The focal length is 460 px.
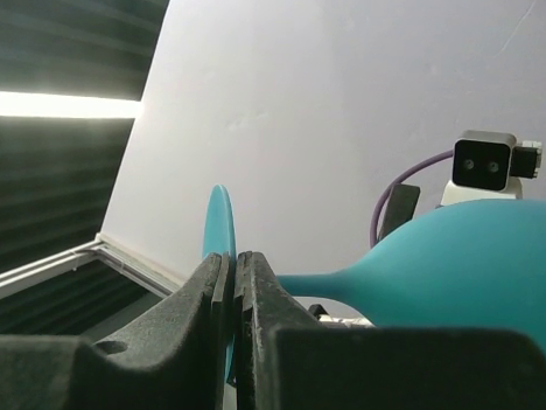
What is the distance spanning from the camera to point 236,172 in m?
0.909

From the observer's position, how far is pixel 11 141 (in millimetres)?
2322

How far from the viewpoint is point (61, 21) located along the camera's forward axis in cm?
225.2

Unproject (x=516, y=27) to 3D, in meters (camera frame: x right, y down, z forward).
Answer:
(0.377, -0.275, 0.720)

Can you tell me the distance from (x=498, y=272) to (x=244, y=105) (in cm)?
75.8

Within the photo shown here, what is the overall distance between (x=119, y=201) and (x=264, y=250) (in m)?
0.347

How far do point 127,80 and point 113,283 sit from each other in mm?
1770

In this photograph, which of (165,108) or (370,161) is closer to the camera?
(370,161)

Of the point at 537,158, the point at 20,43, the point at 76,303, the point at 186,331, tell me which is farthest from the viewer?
the point at 76,303

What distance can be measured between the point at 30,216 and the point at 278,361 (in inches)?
117.49

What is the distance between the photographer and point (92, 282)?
3522 mm

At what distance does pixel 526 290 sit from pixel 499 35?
69.0 cm

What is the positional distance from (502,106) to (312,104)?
313 mm

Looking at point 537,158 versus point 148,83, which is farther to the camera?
point 148,83

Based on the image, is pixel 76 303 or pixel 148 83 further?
pixel 76 303

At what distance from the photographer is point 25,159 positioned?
96.25 inches

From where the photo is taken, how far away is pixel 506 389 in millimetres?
30

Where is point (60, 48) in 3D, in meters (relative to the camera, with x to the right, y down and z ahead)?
(-1.094, -0.803, 2.309)

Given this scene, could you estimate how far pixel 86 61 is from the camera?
2.486 metres

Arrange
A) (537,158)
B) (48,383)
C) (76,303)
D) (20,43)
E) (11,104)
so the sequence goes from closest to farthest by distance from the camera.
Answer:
(48,383) < (537,158) < (11,104) < (20,43) < (76,303)

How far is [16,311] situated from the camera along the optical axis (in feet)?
9.670

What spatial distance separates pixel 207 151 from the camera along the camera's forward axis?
3.027ft

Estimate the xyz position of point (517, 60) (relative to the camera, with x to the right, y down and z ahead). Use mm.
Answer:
(383, -227, 728)
